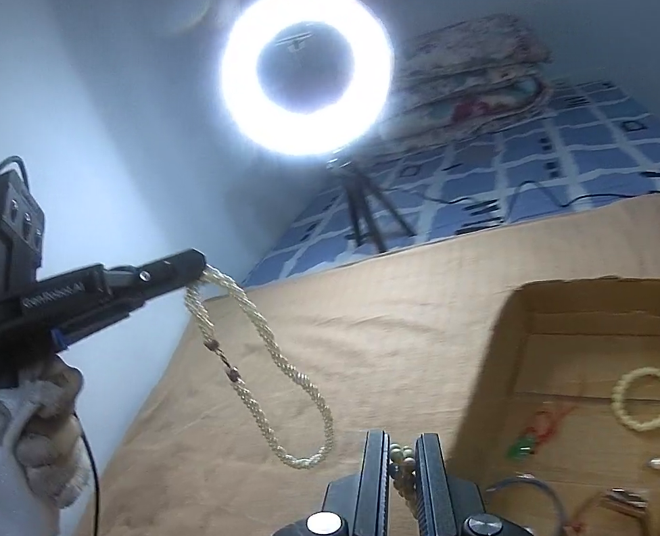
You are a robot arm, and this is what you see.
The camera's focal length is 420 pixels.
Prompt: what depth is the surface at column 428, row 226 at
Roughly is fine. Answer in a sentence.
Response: I'd say 0.74 metres.

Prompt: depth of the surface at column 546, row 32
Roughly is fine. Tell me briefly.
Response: Maybe 1.21 metres.

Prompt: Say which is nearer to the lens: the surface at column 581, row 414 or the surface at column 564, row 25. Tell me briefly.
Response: Going with the surface at column 581, row 414.

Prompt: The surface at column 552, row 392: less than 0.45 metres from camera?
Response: yes

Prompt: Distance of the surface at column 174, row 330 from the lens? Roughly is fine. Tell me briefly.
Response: About 0.81 metres from the camera.

